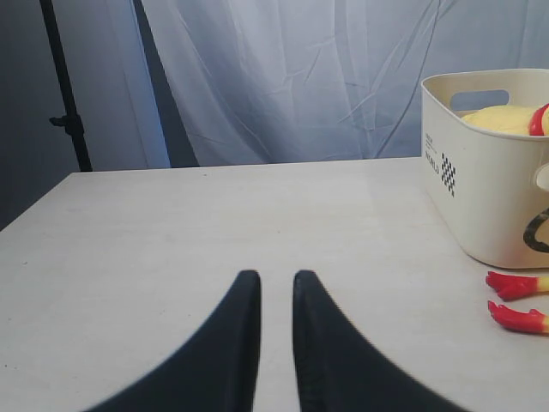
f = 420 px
What is the distance that the fingertips are from the large yellow rubber chicken?
1) 38.2 cm
2) 12.8 cm
3) 22.1 cm
=> 1
